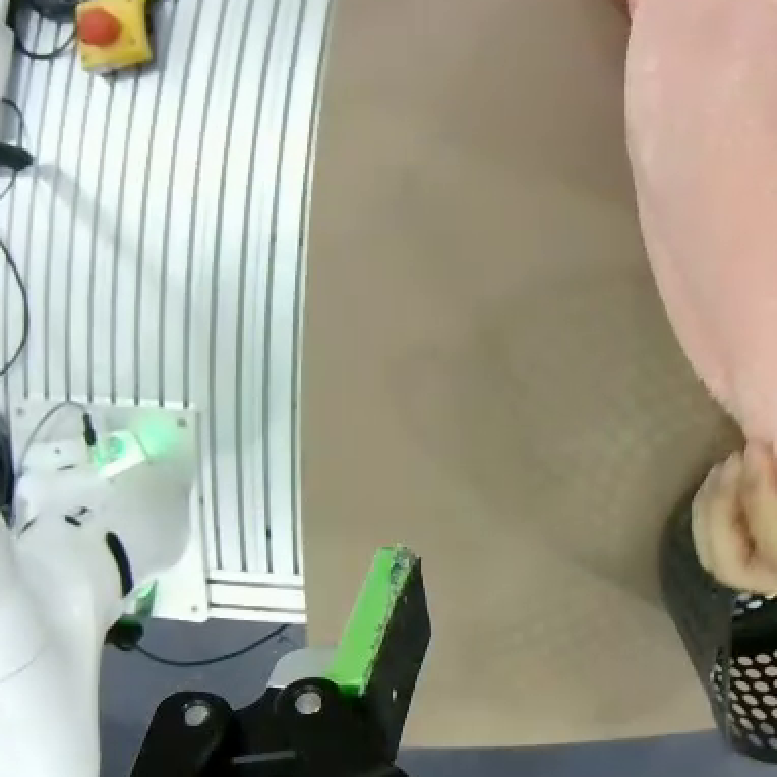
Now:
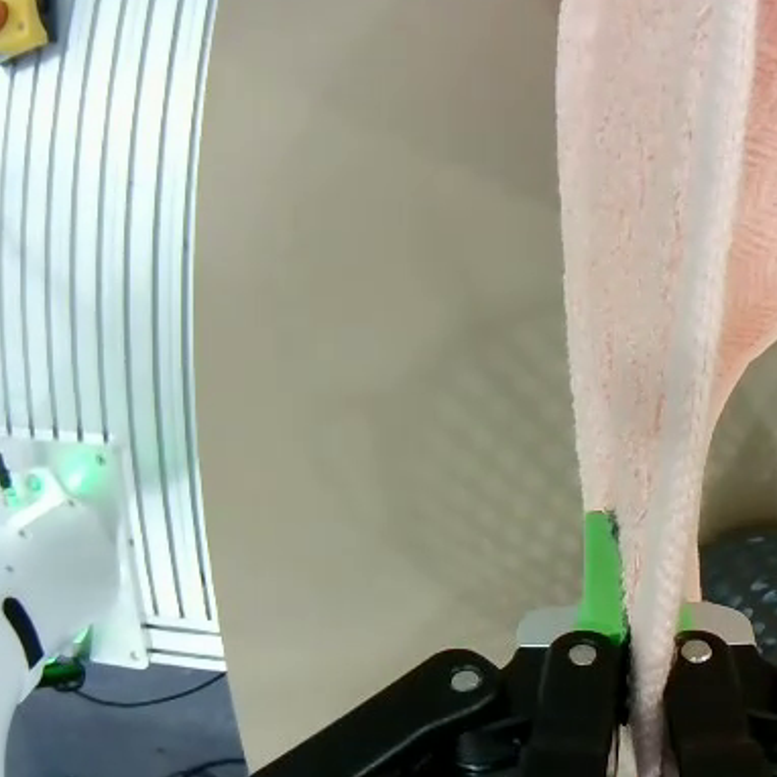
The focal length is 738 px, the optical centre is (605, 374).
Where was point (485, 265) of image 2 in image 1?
[541, 247]
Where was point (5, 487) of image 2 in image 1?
[90, 444]
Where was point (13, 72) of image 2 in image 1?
[113, 83]
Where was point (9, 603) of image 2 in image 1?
[110, 536]
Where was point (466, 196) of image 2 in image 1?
[528, 194]
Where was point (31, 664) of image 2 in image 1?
[124, 593]
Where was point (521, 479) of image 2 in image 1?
[567, 418]
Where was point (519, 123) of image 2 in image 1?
[568, 139]
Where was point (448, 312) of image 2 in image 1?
[513, 282]
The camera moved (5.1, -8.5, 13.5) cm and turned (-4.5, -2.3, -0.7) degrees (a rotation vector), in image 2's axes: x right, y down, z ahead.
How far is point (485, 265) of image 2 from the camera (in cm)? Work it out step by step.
In image 1: (541, 247)
Lens distortion: small
Without the rotation = (541, 247) rotated by (4.5, 2.3, 0.7) degrees = (572, 186)
Disparity in x = 572 - 485 = 87 px
Pixels from centre = 572 - 605 = -33 px
Depth = (focal length × move right - pixels from centre × move ahead) / disparity = (738 × 5.1 - (-33) × 13.5) / 87 = (3763.8 - (-445.5)) / 87 = 4209.3 / 87 = 48.4 cm
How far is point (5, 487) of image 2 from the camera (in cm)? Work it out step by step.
In image 1: (90, 444)
Lens distortion: too large to triangulate
Depth ≈ 50.7 cm
